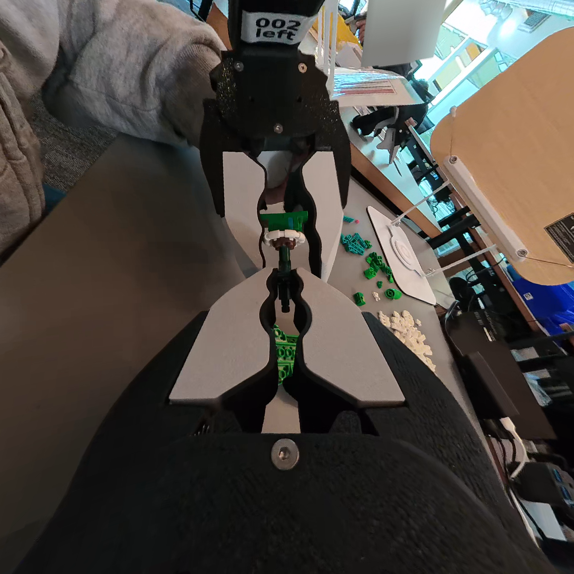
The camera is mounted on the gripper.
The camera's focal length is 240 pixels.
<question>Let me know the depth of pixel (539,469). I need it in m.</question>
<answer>About 0.354 m.</answer>
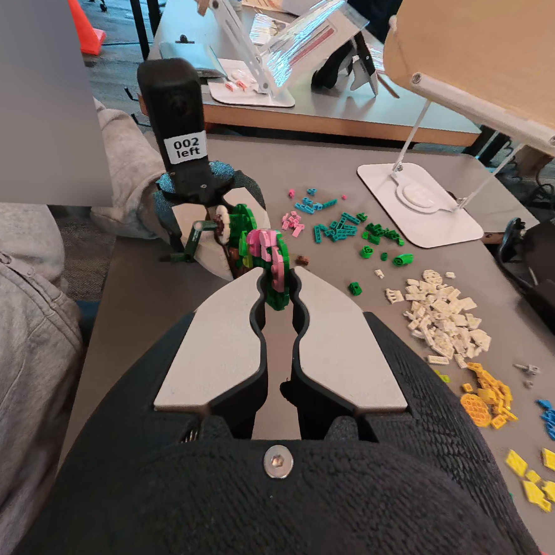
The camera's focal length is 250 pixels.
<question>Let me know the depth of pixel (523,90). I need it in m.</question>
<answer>About 0.320 m.</answer>
